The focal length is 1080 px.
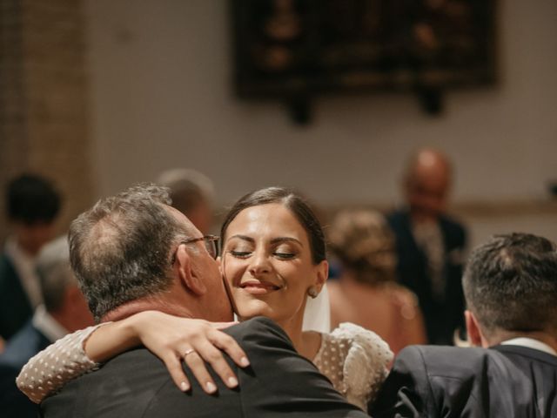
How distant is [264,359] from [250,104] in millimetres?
5770

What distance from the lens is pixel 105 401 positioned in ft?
7.61

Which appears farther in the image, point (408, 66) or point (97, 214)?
point (408, 66)

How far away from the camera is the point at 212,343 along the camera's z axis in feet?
7.54

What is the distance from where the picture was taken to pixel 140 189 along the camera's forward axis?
2.63 meters

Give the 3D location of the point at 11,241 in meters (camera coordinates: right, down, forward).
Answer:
(-1.43, 0.17, 5.77)

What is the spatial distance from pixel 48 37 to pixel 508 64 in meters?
3.28

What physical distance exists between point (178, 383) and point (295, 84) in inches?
222

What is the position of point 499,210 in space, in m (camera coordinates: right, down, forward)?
(1.60, 0.01, 7.79)

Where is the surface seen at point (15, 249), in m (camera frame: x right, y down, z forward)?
(-1.37, 0.21, 5.61)

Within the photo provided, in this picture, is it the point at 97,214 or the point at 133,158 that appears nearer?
the point at 97,214

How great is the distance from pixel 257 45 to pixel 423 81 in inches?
48.0

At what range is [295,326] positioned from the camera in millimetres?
2924

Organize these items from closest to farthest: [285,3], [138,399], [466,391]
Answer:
1. [138,399]
2. [466,391]
3. [285,3]

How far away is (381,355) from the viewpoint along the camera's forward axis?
120 inches

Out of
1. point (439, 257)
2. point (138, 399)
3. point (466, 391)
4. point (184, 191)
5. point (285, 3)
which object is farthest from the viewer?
point (285, 3)

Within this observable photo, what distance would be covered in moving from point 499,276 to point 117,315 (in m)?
1.04

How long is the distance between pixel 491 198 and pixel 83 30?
10.4 feet

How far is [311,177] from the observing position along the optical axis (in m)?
7.89

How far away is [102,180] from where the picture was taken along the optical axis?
7801mm

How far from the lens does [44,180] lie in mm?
5746

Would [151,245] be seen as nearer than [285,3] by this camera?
Yes

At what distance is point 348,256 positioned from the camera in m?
4.98
